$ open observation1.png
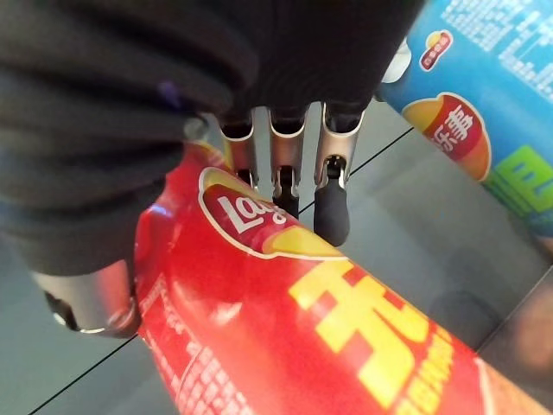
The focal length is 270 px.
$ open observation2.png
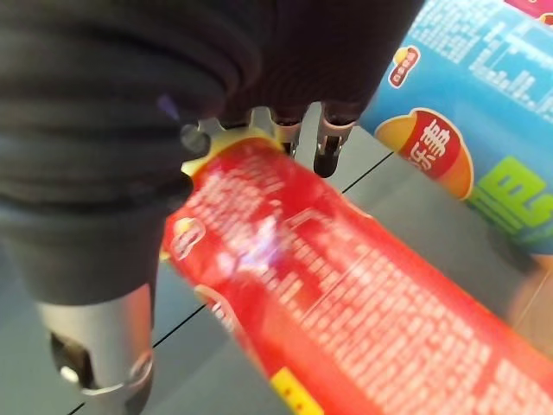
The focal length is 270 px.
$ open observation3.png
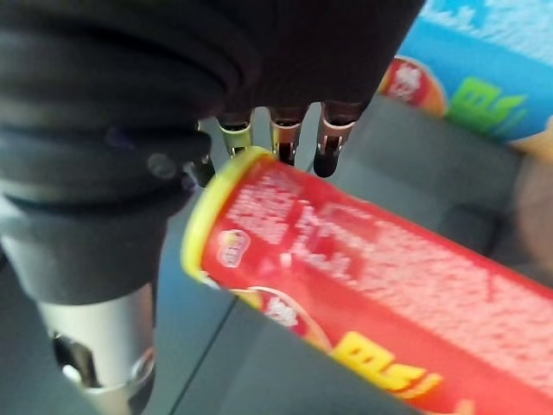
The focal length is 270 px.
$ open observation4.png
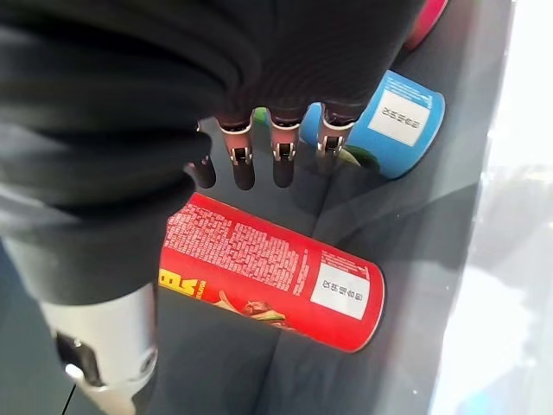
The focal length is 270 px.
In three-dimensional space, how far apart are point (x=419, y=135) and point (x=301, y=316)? approximately 14.7 cm
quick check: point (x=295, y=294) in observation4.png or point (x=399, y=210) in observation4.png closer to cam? point (x=295, y=294) in observation4.png
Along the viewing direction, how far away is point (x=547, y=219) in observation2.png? approximately 11.9 cm
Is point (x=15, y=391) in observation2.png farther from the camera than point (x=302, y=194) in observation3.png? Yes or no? yes
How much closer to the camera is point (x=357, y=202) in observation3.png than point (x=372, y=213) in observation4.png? 13.6 cm
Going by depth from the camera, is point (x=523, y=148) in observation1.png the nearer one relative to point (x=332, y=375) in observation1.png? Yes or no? no
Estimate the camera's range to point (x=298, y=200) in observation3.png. approximately 10.9 cm
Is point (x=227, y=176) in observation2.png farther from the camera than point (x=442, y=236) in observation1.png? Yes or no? no
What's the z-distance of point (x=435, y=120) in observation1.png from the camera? approximately 15.2 cm
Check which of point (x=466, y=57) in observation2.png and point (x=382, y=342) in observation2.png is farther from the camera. point (x=466, y=57) in observation2.png
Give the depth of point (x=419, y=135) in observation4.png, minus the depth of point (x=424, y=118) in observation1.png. 3.1 cm
